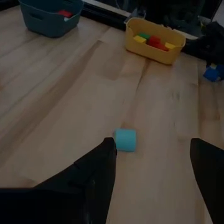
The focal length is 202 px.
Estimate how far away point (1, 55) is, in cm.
37.2
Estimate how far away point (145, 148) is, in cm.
30.6
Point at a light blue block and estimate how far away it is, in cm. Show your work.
Location: (125, 140)
Edge pixels: (123, 151), (126, 129)
Size in pixels = sqrt((126 - 123)**2 + (151 - 129)**2) = 22 px
Actual size ~ 3.2 cm
Distance from the camera = focal length * actual size / size in pixels = 202 * 3.2 / 22 = 29.4 cm
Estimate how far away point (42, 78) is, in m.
0.36
